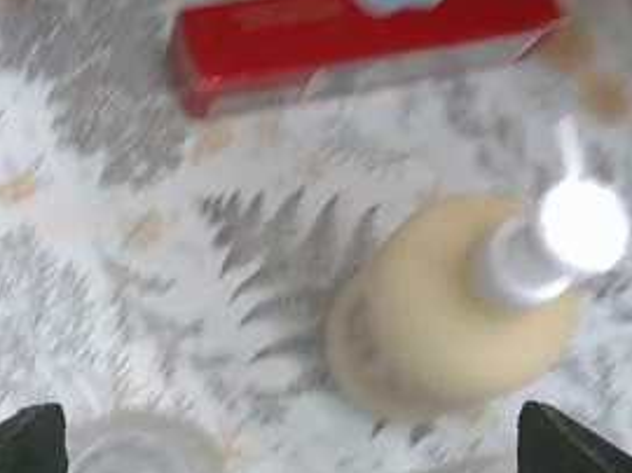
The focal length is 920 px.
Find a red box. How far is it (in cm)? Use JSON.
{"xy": [246, 52], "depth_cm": 41.4}
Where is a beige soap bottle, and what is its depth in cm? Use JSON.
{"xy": [462, 310], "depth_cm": 32.0}
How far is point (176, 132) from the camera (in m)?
0.450
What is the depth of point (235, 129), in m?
0.456
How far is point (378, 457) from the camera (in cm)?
43.1
